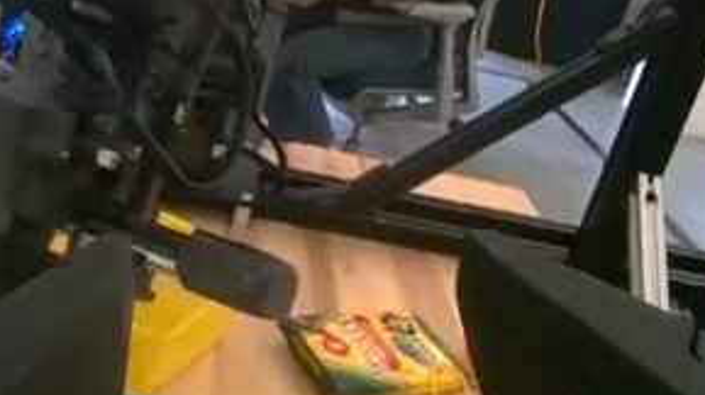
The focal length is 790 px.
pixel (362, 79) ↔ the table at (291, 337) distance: 1.781 m
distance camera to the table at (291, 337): 0.508 m
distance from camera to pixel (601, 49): 0.641 m
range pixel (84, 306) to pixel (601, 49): 0.616 m
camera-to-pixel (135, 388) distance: 0.426 m
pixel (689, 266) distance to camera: 0.759 m
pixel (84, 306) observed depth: 0.079 m
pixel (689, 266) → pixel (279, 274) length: 0.583 m
